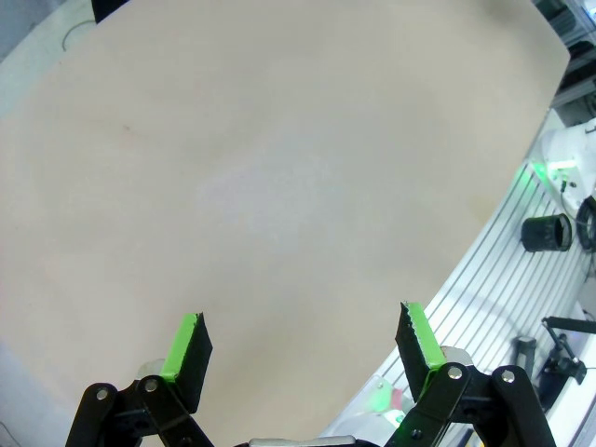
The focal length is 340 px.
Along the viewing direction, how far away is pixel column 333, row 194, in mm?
Approx. 410 mm

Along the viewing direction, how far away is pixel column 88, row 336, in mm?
Approx. 333 mm

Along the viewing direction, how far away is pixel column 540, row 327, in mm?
Approx. 663 mm

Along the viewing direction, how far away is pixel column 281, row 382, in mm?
Approx. 377 mm

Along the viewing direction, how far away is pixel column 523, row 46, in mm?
Approx. 532 mm

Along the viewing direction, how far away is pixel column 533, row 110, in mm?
Approx. 514 mm

